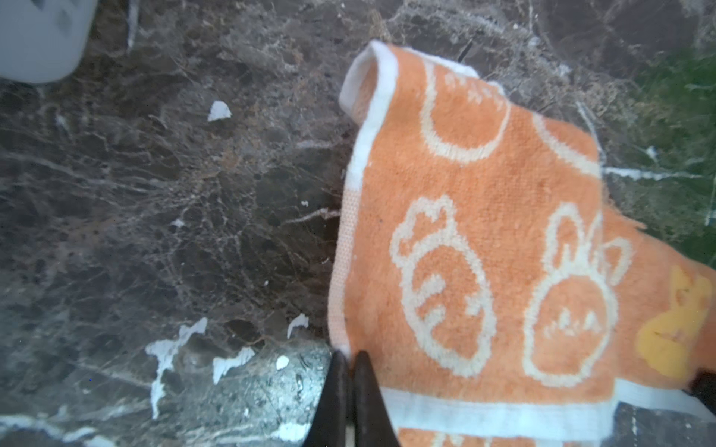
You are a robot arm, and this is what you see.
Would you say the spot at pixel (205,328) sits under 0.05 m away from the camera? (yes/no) No
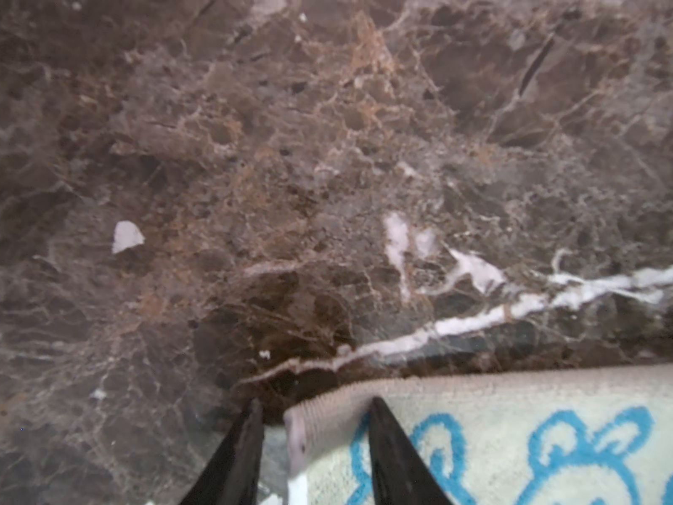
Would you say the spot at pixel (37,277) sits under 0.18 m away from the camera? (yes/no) Yes
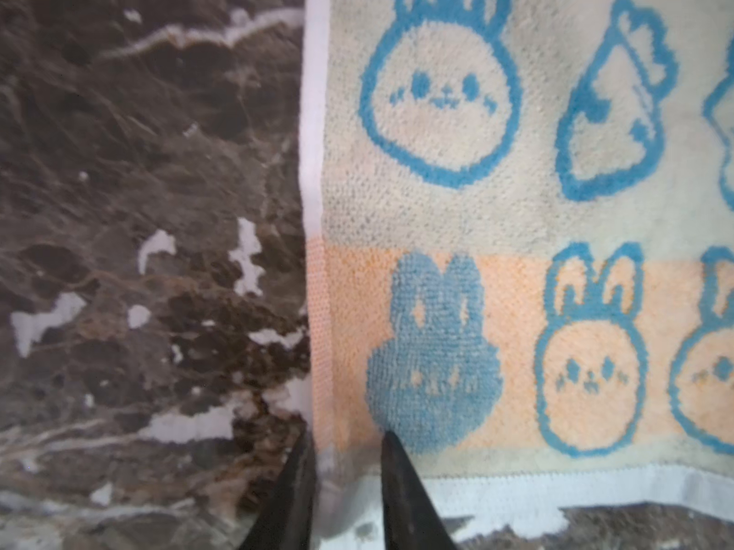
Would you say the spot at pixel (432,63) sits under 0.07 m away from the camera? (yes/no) No
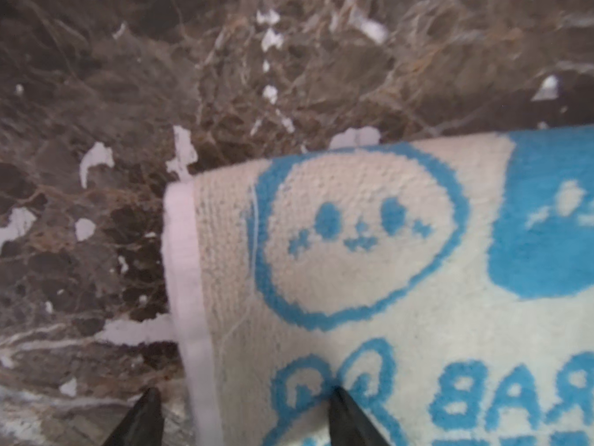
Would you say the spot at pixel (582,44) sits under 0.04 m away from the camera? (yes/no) No
